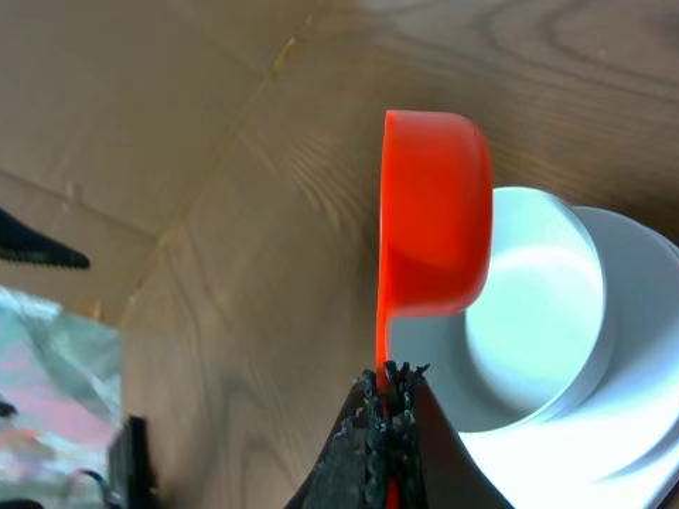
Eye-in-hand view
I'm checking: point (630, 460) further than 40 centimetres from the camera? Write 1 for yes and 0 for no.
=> 0
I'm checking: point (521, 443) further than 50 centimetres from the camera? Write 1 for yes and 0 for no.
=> 0
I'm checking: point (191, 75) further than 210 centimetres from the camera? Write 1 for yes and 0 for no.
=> 0
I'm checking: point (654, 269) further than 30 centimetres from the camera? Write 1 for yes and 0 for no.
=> 0
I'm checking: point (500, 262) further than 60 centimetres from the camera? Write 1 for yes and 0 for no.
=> 0
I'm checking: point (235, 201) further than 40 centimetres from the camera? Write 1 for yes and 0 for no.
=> 1
